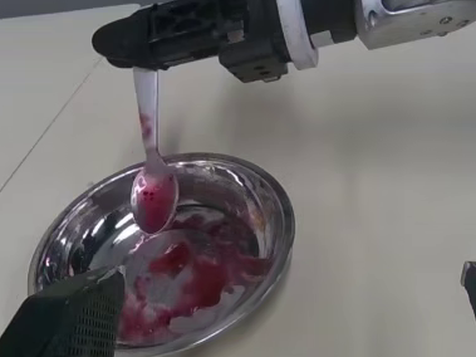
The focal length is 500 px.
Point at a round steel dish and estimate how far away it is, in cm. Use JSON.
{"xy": [96, 234], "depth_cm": 28.6}
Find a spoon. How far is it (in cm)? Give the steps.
Position in the image: (155, 192)
Opposite edges: (154, 71), (154, 233)
Apparent size = 233 - 71 = 162 px
Actual size ≈ 9.0 cm
Distance = focal length × actual size / apparent size = 500 × 9.0 / 162 = 27.8 cm
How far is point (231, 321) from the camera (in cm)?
22.1
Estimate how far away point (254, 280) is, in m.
0.251
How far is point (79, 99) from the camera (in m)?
0.439
